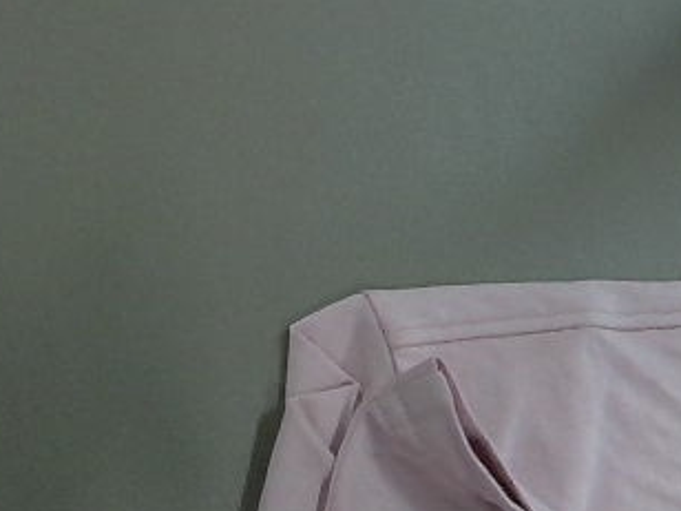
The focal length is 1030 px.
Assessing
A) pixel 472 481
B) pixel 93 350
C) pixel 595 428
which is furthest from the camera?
pixel 595 428

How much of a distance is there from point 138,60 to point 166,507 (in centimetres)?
12.0

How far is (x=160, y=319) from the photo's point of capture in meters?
0.25

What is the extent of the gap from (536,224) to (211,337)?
107 mm

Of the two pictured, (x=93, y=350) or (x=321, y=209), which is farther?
(x=321, y=209)

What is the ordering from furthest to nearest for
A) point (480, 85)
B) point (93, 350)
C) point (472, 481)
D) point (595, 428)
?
point (480, 85) > point (595, 428) > point (472, 481) > point (93, 350)

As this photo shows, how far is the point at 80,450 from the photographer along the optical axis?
235 mm

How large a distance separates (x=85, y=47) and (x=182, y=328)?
0.272 feet

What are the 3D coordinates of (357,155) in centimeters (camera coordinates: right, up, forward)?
(0.5, 2.9, 29.4)

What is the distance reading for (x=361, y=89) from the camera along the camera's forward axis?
0.30 m

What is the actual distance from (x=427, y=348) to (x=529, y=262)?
0.05m

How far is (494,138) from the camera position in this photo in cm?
31.4

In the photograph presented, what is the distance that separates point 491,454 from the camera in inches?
10.58

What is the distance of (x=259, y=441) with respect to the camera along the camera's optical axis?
25.1cm

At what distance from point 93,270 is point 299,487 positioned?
7.2 centimetres

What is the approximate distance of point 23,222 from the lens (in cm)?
25.0

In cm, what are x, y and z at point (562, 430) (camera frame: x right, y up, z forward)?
(5.9, -4.6, 28.2)

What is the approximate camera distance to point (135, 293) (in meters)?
0.25

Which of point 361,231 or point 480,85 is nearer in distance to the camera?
point 361,231

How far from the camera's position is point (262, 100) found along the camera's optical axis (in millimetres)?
289

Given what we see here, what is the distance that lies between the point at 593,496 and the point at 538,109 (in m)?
0.12

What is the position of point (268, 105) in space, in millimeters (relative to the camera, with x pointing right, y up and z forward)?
(-20, 43, 290)

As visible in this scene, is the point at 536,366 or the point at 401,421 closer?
the point at 401,421
